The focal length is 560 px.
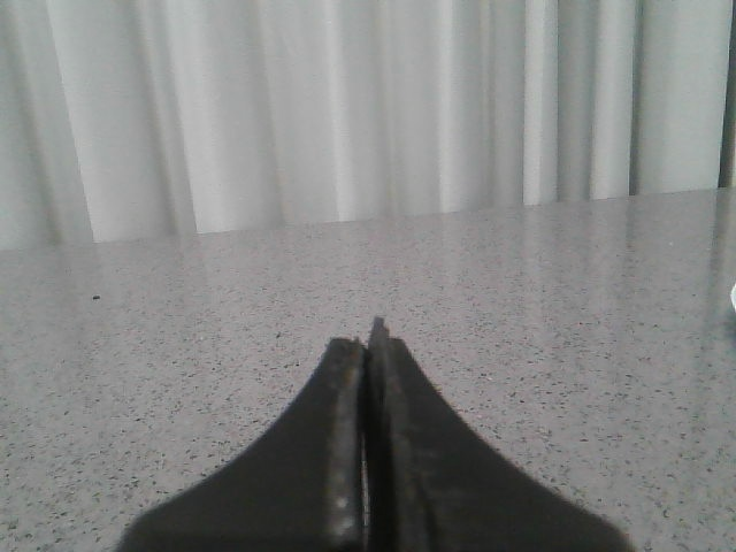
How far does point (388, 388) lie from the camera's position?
0.090 metres

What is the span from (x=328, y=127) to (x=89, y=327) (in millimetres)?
356

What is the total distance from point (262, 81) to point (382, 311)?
1.222ft

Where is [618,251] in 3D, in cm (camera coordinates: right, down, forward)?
(22.7, 0.1, 51.8)

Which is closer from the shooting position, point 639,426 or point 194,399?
point 639,426

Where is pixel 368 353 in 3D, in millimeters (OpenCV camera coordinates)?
(0, 21, 113)

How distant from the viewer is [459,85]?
26.27 inches

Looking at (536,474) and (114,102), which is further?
(114,102)

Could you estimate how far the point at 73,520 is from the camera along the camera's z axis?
0.797ft

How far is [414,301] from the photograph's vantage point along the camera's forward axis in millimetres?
441

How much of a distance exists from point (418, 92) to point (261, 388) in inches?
17.79

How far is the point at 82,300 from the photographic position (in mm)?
510

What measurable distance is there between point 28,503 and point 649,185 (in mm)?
744

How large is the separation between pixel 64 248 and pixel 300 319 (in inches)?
16.77

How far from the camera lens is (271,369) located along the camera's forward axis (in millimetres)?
355

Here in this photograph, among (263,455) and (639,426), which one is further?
(639,426)

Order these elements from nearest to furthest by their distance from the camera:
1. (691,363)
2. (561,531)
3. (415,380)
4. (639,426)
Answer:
(561,531), (415,380), (639,426), (691,363)

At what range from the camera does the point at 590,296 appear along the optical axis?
426 mm

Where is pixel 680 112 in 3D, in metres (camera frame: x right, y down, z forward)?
(0.388, -0.172, 0.709)

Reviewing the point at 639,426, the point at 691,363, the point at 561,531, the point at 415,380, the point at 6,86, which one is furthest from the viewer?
the point at 6,86

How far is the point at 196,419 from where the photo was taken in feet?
1.017

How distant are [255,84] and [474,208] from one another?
309mm

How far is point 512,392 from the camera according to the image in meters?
0.308
